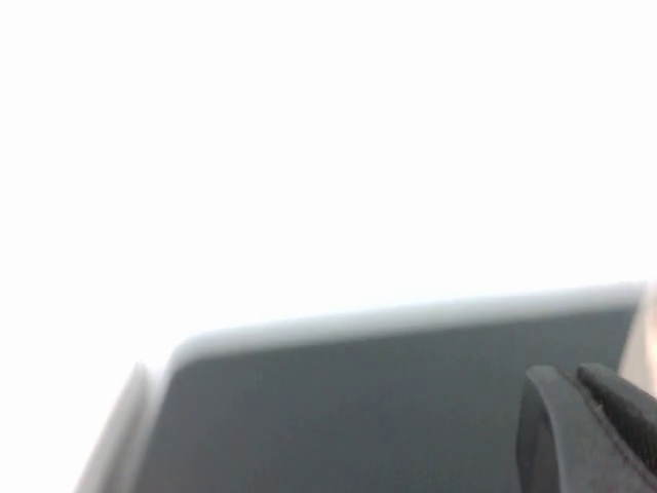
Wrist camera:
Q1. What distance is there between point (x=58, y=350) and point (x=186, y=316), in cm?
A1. 13.7 centimetres

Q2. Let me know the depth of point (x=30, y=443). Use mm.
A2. It's roughly 517 millimetres from the lens.

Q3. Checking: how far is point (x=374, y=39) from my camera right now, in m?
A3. That's 0.548 metres.

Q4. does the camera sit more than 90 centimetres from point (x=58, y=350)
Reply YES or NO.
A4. NO

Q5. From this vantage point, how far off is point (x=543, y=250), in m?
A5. Depth: 0.638 metres.

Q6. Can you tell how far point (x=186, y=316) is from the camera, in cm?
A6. Point (x=186, y=316) sits about 63.7 centimetres away.

